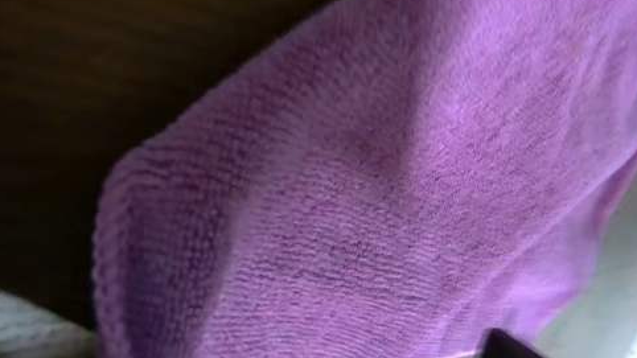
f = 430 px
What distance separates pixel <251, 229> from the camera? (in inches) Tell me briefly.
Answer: 3.8 inches or so.
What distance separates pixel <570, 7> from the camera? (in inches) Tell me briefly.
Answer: 5.8 inches or so.
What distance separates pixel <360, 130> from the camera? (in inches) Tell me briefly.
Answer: 4.2 inches or so.
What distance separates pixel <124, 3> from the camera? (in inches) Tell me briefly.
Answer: 2.7 inches or so.
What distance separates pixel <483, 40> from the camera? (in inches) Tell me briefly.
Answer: 4.8 inches or so.
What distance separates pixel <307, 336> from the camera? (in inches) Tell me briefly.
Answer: 4.8 inches or so.
